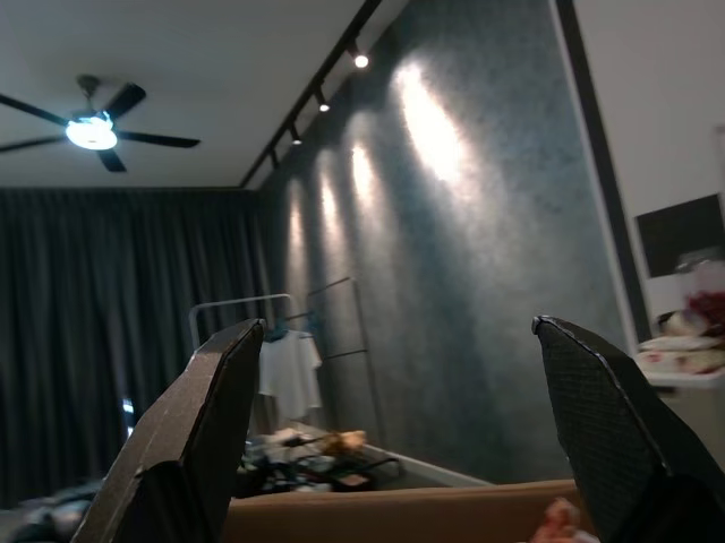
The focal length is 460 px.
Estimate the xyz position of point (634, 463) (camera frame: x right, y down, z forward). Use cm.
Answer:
(4.2, 3.0, 7.1)

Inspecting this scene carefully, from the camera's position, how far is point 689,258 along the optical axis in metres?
1.268

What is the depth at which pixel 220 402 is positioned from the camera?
78 millimetres

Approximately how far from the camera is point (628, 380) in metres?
0.077

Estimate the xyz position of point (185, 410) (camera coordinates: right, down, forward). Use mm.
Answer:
(-29, 23, 74)

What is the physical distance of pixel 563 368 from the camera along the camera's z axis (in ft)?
0.318

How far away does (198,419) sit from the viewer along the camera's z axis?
0.232 feet

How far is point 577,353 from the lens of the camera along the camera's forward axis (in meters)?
0.090

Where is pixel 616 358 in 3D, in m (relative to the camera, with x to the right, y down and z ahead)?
(0.045, 0.016, 0.082)

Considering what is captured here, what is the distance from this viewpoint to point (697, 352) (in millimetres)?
1123

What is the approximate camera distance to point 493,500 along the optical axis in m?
0.858

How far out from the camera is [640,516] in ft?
0.228
